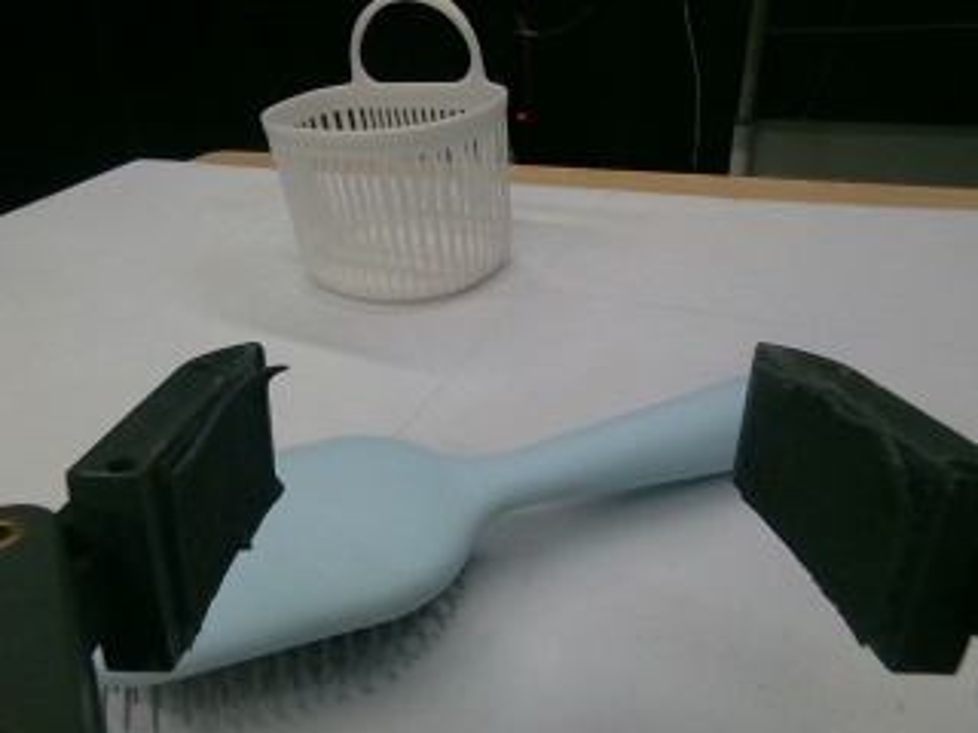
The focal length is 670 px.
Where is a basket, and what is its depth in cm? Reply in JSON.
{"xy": [395, 190], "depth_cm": 31.5}
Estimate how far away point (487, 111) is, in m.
0.313
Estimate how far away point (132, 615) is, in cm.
7.1
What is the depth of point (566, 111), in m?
1.682
